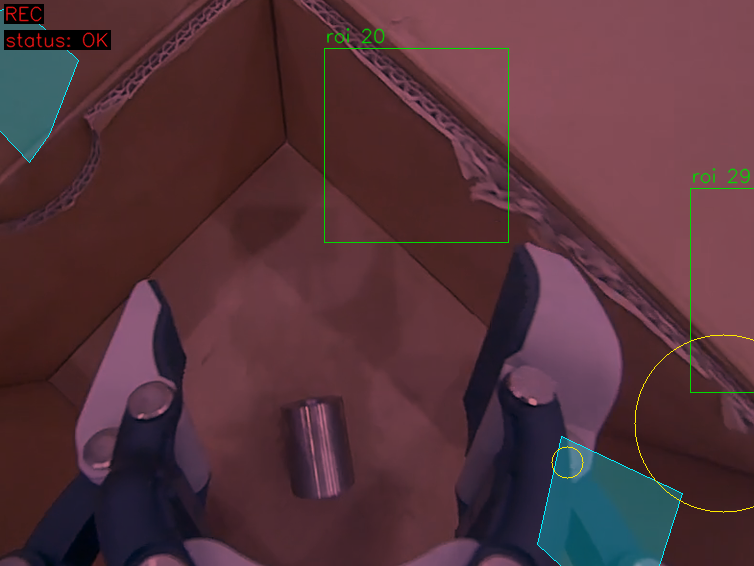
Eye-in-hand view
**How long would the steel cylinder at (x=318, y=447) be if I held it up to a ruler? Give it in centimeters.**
5.3 centimetres, roughly.

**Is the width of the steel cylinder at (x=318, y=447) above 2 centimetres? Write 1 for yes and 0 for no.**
1

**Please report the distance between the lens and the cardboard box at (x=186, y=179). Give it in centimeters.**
The cardboard box at (x=186, y=179) sits about 24.4 centimetres away.

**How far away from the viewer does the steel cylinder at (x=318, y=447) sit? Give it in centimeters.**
It's about 25.5 centimetres away.

